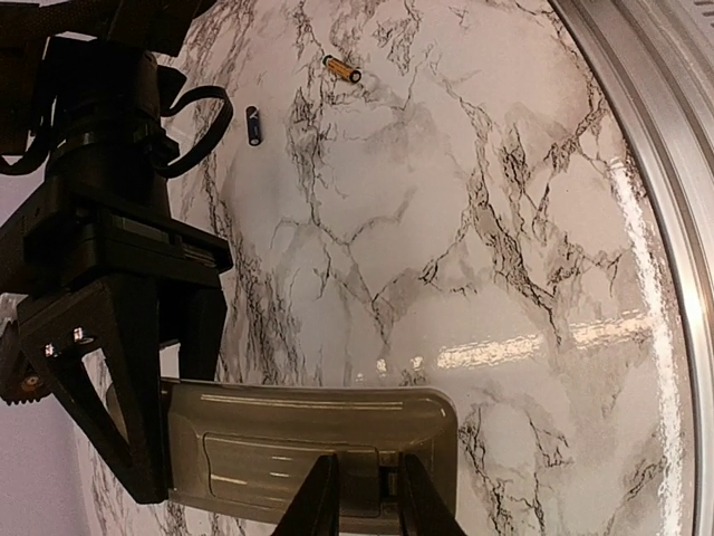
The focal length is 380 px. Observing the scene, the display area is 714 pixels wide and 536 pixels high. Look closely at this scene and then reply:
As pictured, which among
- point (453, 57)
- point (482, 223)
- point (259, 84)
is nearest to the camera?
point (482, 223)

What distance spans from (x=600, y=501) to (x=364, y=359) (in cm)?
15.5

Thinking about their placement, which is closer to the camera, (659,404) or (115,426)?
(115,426)

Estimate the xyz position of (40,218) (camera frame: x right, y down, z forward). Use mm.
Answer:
(-92, -16, 79)

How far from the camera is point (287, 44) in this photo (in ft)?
1.050

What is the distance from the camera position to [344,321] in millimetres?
229

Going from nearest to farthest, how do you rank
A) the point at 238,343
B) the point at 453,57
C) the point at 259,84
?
1. the point at 453,57
2. the point at 238,343
3. the point at 259,84

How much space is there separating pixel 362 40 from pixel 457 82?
0.105 m

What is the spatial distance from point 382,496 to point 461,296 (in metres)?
0.124

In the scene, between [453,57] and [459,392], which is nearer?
[459,392]

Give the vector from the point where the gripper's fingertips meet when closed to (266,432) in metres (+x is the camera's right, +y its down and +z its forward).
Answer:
(-0.030, -0.007, 0.009)

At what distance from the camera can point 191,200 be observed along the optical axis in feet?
1.118

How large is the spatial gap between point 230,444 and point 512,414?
0.444 feet

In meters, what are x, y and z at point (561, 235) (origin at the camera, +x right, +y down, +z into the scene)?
(0.102, -0.021, 0.175)

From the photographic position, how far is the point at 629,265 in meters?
0.155

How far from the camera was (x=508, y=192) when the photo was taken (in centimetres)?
19.3

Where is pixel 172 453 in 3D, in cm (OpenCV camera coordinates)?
(-6.6, 6.1, 10.8)

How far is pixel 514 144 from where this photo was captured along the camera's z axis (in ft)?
0.640

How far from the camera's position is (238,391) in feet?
0.359

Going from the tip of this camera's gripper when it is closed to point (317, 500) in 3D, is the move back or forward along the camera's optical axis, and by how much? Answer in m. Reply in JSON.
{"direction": "back", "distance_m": 0.024}

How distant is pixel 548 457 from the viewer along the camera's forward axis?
0.157 metres

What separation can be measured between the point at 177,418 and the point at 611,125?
0.807 feet

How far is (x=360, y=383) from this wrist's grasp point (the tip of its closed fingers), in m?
0.123

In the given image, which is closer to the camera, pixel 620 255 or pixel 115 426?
pixel 115 426

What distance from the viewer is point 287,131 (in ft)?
0.949

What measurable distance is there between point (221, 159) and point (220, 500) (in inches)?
11.96

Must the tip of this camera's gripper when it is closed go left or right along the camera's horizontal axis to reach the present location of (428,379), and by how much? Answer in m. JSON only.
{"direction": "right", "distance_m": 0.034}
